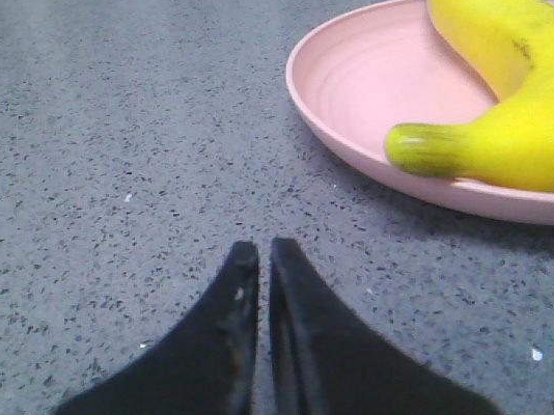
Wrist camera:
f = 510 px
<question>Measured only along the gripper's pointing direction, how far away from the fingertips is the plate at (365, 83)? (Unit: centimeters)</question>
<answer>Ignoring sideways offset, the plate at (365, 83) is ahead of the fingertips along the gripper's axis by 18.4 cm.</answer>
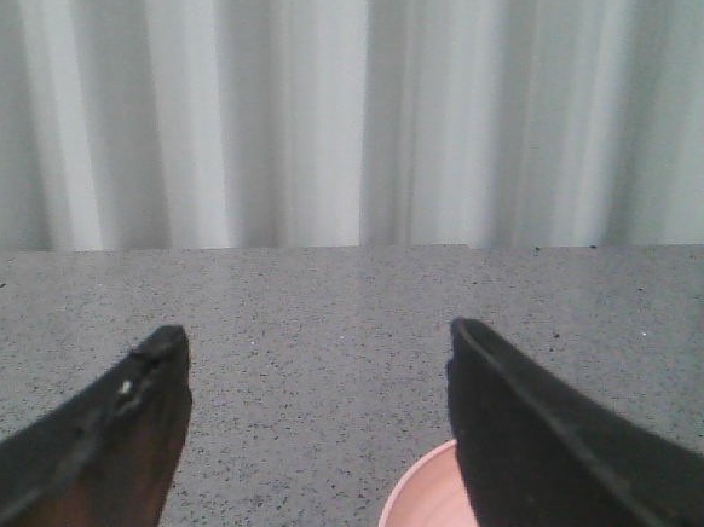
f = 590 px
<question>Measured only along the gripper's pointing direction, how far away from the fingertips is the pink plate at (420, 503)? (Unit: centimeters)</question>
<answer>Ignoring sideways offset, the pink plate at (420, 503) is ahead of the fingertips along the gripper's axis by 15.1 cm.</answer>
